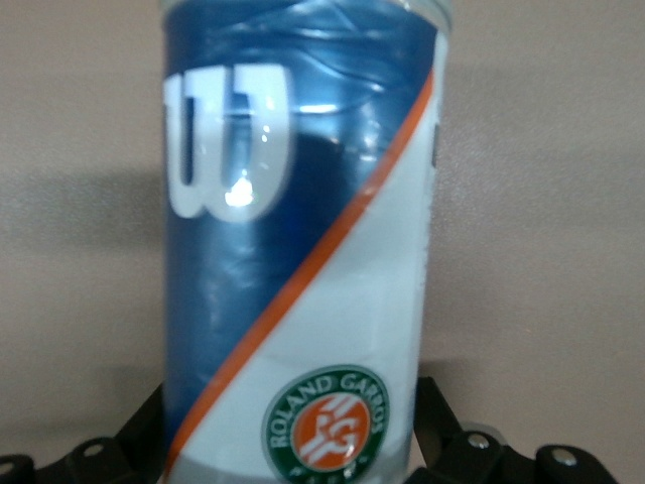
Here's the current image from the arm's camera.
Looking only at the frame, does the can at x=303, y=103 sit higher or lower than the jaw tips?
Higher
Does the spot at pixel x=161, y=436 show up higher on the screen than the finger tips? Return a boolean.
False
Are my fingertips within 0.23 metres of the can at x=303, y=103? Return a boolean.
True
